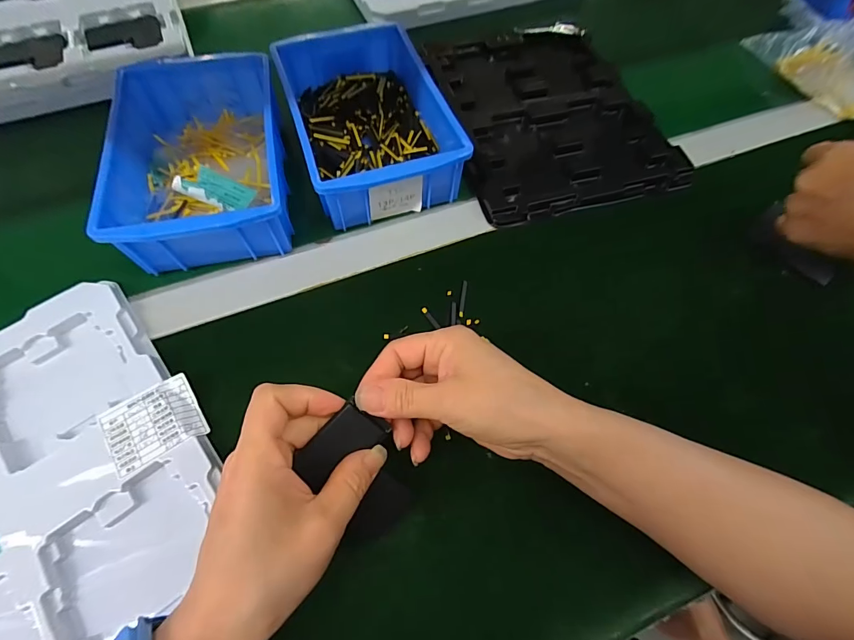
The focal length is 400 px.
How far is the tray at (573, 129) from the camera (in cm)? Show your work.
Opposite edges: (480, 206), (689, 159)
True size ≈ 23.5 cm
Size in pixels = √((689 - 480)² + (206 - 159)²) = 214 px
Distance = focal length · true size / size in pixels = 400 · 23.5 / 214 = 43.9 cm
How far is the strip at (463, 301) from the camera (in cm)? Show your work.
Opposite edges: (465, 280), (460, 316)
True size ≈ 3.1 cm
Size in pixels = √((465 - 460)² + (316 - 280)²) = 36 px
Distance = focal length · true size / size in pixels = 400 · 3.1 / 36 = 34.4 cm
